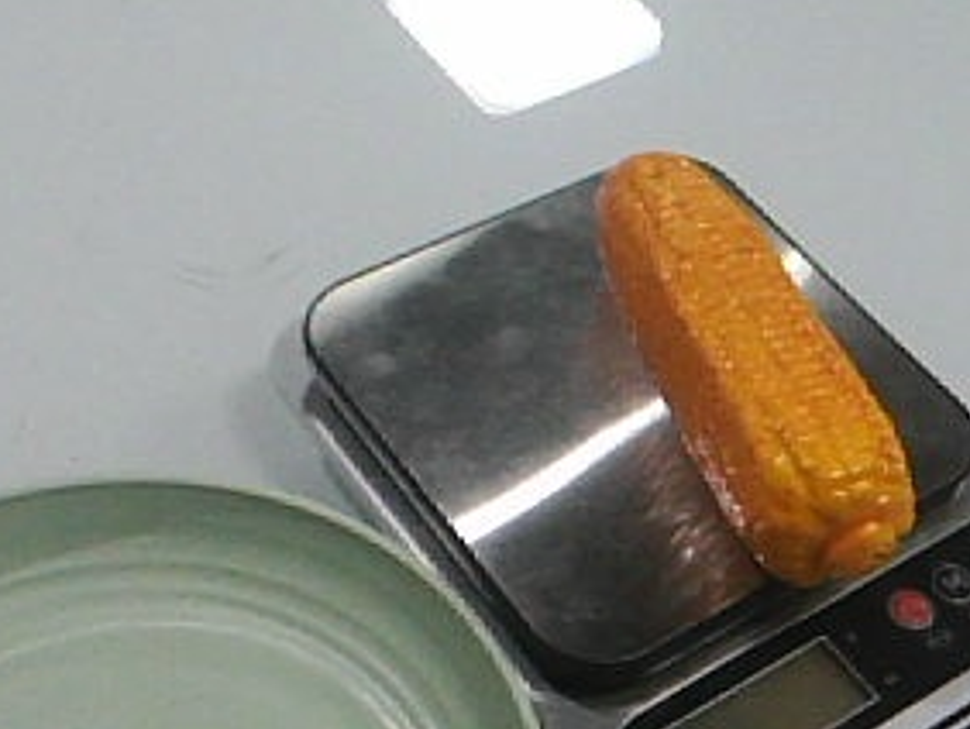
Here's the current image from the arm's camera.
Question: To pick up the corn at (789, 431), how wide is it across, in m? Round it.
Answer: 0.04 meters

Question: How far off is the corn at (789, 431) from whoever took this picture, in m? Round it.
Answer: 0.38 meters

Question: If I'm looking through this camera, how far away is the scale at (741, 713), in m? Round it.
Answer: 0.39 meters

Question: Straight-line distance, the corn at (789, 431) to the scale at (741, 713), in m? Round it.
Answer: 0.07 meters

